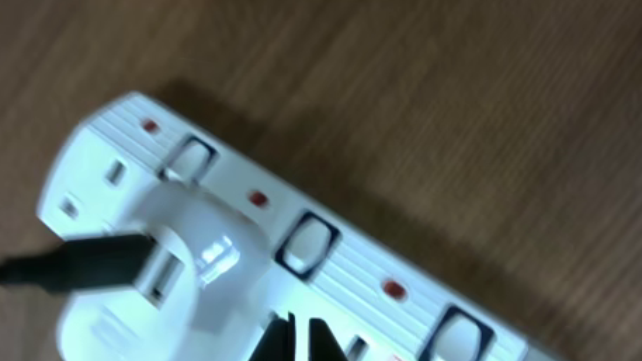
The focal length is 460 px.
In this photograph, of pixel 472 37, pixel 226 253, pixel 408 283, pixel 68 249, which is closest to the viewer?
pixel 68 249

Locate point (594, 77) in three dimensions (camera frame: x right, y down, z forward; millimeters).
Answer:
(89, -34, 152)

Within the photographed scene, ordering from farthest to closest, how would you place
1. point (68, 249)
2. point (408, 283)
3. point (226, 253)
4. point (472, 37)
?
point (472, 37) → point (408, 283) → point (226, 253) → point (68, 249)

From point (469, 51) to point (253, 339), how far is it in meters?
0.123

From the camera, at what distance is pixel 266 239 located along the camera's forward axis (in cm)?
14.3

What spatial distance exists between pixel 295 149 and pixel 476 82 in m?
0.070

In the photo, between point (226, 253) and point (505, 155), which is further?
point (505, 155)

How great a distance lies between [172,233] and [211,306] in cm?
2.2

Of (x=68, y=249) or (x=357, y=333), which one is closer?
(x=68, y=249)

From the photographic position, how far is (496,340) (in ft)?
0.444

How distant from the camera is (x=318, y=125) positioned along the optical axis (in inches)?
6.95

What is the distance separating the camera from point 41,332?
0.202m

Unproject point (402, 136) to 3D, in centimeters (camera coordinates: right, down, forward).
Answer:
(2.9, -1.6, 16.7)

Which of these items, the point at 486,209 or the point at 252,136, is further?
the point at 252,136

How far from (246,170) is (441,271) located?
0.077m

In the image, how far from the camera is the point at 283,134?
0.180 metres

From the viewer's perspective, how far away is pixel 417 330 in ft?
0.452

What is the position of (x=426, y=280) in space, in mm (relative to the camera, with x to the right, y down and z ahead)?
(33, 31, 144)

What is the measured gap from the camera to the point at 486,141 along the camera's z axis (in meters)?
0.159

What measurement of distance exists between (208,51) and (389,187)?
0.097 m

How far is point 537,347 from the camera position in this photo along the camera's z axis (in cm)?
13.6

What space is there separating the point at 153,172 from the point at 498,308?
5.07 inches

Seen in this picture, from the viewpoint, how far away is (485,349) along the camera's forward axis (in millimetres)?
134
